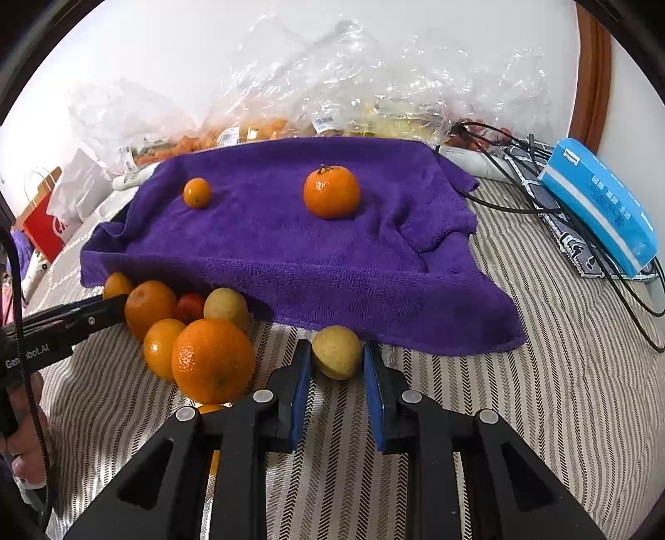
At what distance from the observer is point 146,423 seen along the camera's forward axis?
0.102 m

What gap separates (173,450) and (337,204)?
0.578ft

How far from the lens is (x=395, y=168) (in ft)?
0.791

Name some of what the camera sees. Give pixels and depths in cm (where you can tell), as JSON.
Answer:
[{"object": "striped cover", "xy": [540, 374], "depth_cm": 10.7}, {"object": "blue tissue pack", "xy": [599, 208]}, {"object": "small yellow fruit", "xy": [337, 352], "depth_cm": 10.9}]

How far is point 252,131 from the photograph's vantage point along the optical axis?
32.0cm

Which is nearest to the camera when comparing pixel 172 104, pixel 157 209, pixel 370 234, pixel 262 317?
pixel 262 317

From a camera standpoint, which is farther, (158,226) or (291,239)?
(158,226)

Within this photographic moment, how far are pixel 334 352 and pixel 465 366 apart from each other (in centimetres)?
7.2

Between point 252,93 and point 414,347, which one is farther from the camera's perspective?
point 252,93

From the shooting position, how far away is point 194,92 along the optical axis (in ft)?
1.006

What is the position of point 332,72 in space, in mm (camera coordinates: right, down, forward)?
(-6, -306, 278)

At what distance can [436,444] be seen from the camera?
0.054m

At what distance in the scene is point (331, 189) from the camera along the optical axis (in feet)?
0.585

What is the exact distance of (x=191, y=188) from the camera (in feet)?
0.712

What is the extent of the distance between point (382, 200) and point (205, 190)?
0.575 ft

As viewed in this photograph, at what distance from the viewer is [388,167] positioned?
24.6 centimetres

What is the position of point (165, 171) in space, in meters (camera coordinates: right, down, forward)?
(-0.228, -0.149, 0.260)

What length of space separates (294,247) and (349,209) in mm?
52
